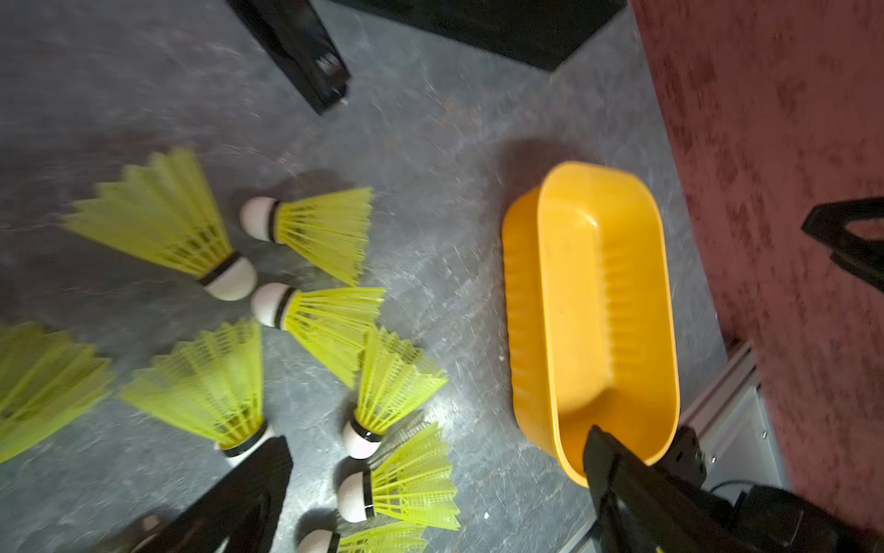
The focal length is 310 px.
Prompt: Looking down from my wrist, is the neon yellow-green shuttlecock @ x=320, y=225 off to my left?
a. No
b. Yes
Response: b

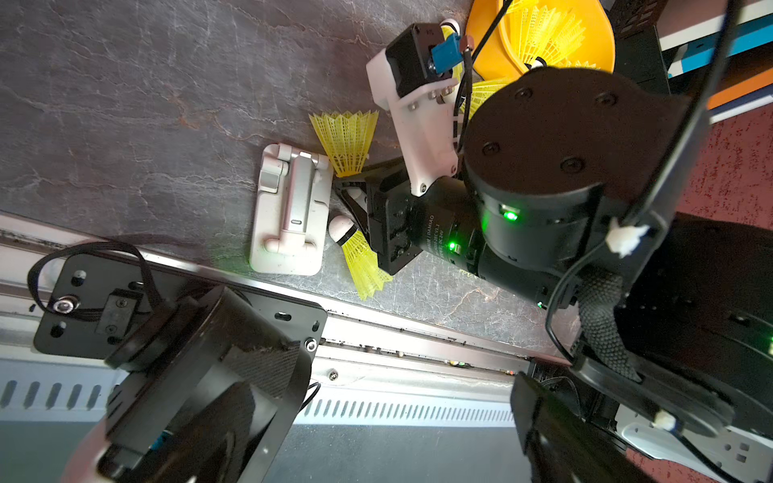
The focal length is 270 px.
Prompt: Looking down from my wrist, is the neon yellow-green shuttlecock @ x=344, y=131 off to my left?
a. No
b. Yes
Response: b

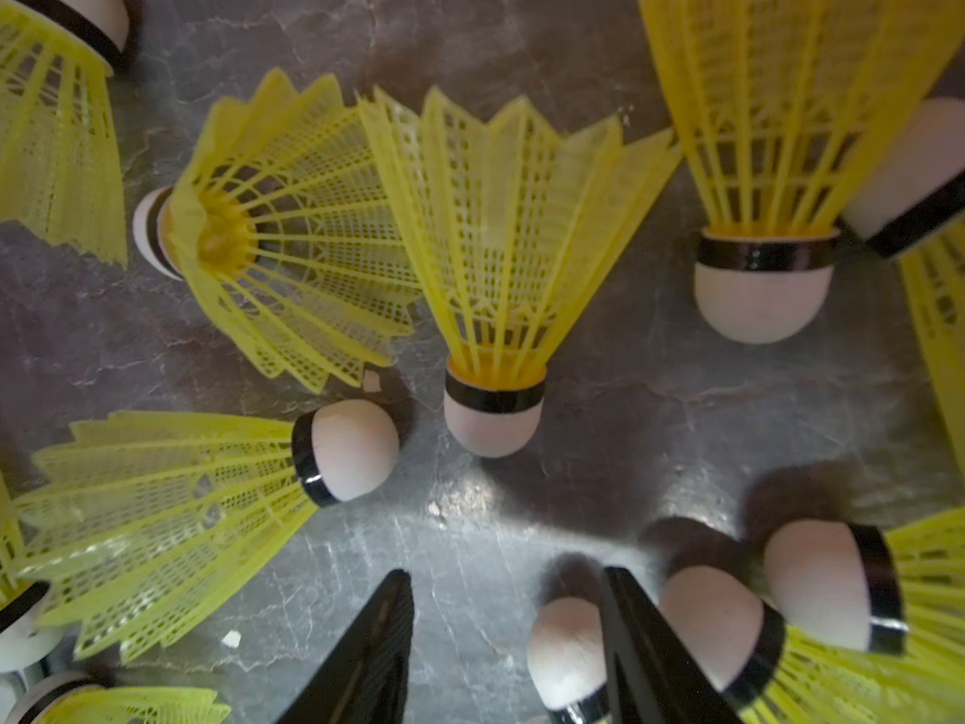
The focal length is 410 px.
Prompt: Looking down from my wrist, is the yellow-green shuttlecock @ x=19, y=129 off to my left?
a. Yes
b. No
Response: a

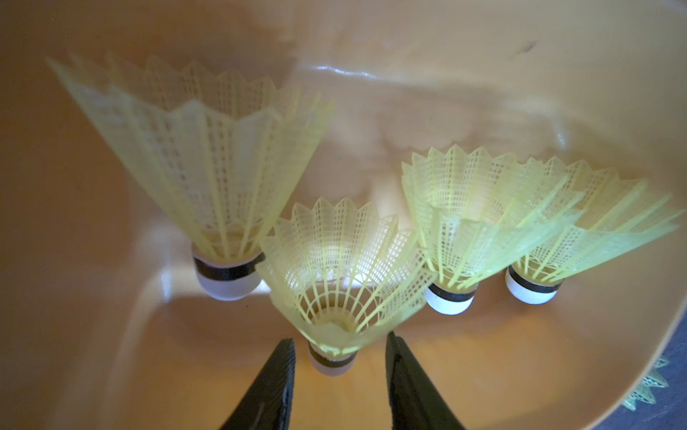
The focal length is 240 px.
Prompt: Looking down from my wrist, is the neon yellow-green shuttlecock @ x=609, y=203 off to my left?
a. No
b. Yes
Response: a

